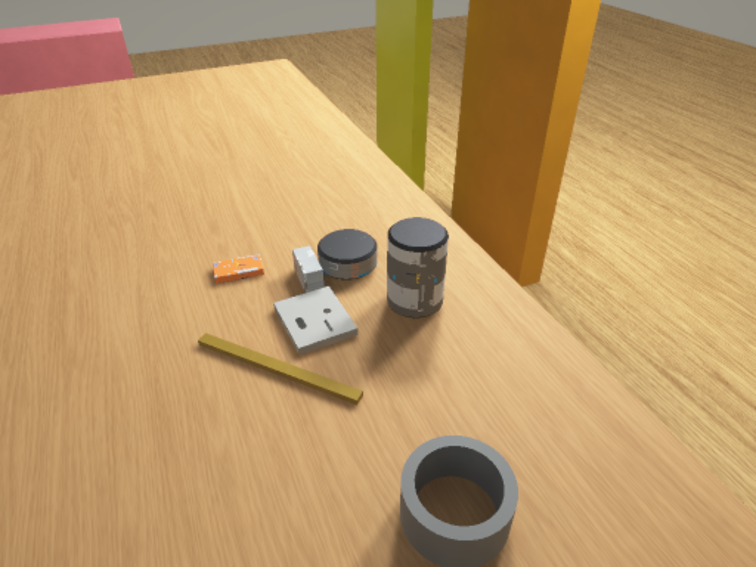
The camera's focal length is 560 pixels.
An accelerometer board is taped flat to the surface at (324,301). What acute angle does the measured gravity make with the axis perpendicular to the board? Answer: 1 degree.
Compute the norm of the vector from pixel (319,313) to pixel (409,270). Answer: 13 centimetres.
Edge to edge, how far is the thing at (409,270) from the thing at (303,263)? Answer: 9 centimetres.
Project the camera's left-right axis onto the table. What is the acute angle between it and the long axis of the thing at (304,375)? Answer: 26 degrees.
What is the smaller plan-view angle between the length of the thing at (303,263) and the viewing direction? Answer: 21 degrees.
